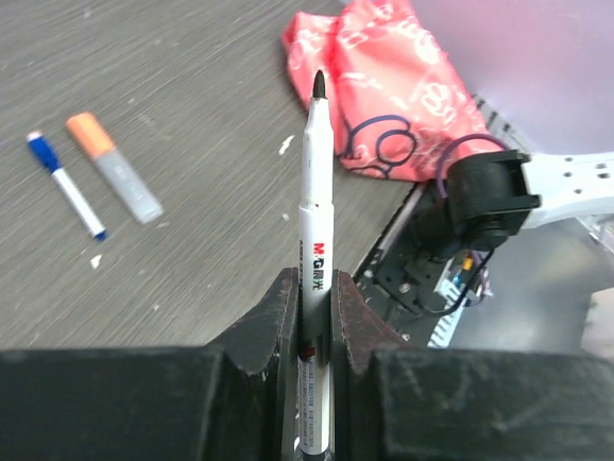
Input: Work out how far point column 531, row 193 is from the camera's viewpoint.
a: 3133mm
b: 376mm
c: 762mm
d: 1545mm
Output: b: 376mm
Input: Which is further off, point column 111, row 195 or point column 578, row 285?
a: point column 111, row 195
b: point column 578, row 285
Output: b: point column 578, row 285
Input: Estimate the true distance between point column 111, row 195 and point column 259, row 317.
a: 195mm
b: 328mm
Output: b: 328mm
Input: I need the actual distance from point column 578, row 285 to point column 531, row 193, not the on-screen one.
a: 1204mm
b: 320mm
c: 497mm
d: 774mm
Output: b: 320mm
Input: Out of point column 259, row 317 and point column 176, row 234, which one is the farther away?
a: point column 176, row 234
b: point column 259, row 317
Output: a: point column 176, row 234
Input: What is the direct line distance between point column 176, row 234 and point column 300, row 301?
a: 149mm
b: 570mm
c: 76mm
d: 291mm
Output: d: 291mm
